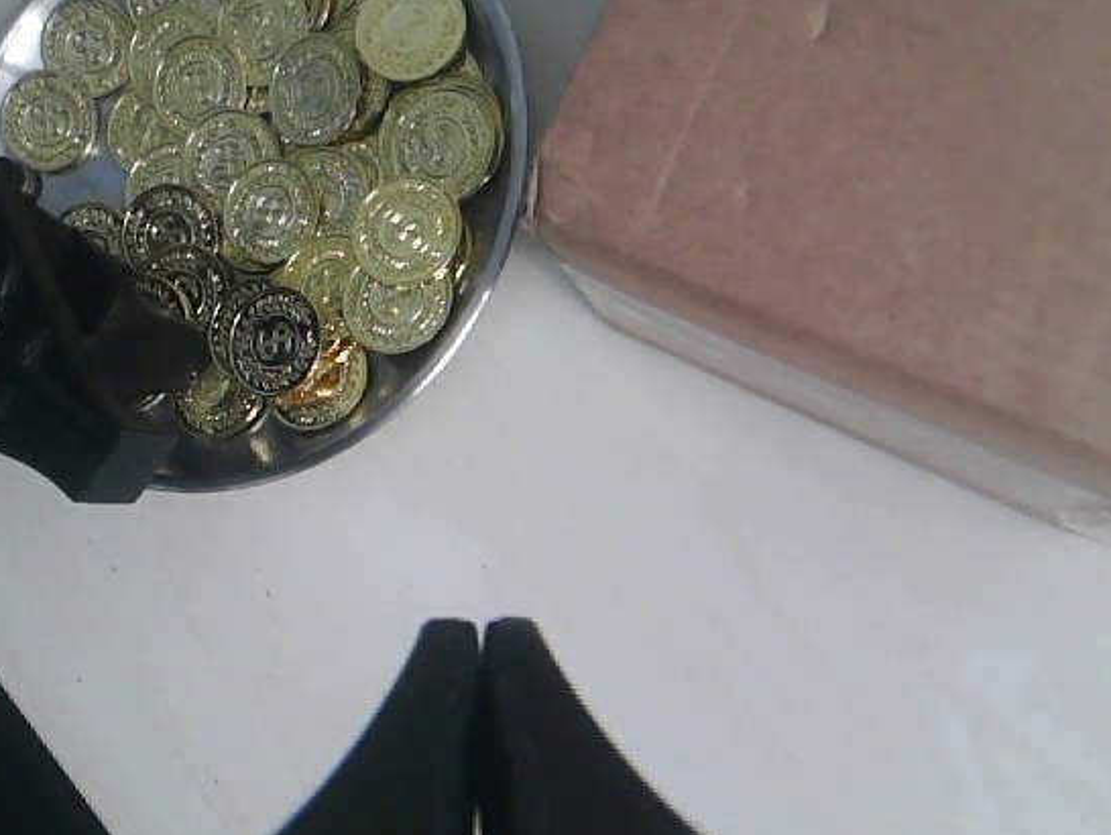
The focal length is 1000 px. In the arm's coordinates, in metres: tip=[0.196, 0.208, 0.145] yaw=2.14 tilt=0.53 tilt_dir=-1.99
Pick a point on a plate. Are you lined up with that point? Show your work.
Plate: at (513, 149)
Going straight down, the gripper lands at: (646, 583)
Offset right in the picture ≈ -0.031 m
Offset up in the picture ≈ 0.113 m
Picture right, in the arm's axes = (cos(yaw), sin(yaw)) = (cos(2.14), sin(2.14)) = (-0.539, 0.842)
Picture up, in the arm's axes = (-sin(yaw), cos(yaw)) = (-0.842, -0.539)
Move = offset right × picture right + offset up × picture up = -0.031 × (-0.539, 0.842) + 0.113 × (-0.842, -0.539) = (-0.078, -0.087) m
New position = tip + move = (0.196, 0.208) + (-0.078, -0.087) = (0.118, 0.121) m
Distance to move = √((-0.078)² + (-0.087)²) = 0.117 m
Lined up (within 0.02 m)? 0.117 ≥ 0.02, so no
